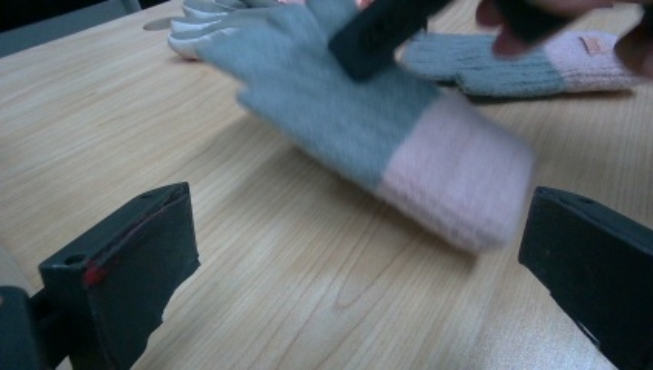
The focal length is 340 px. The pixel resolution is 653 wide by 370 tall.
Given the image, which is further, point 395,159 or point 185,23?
point 185,23

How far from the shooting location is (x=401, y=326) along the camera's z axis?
12.2cm

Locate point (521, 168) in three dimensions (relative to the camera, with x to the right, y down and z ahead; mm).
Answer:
(85, -7, 146)

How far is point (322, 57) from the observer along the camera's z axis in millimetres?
158

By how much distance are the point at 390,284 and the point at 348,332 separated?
1.01 inches

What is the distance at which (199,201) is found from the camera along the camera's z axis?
178mm

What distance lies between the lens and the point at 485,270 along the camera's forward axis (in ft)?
0.45

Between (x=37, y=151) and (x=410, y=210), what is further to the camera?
(x=37, y=151)

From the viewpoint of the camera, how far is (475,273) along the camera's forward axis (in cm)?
13.5

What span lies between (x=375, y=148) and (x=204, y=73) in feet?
0.73

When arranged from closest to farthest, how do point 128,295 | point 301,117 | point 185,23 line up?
point 128,295 → point 301,117 → point 185,23

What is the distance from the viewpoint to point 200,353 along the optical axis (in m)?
0.12

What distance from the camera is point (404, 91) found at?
0.15 m

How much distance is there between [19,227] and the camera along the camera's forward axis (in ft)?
0.57

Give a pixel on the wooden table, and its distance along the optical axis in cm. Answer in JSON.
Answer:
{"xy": [254, 295], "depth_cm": 13.6}

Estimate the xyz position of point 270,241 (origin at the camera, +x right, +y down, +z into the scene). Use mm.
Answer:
(-26, 26, 155)

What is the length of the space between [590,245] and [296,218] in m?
0.12

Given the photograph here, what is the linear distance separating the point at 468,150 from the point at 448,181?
2.0 centimetres
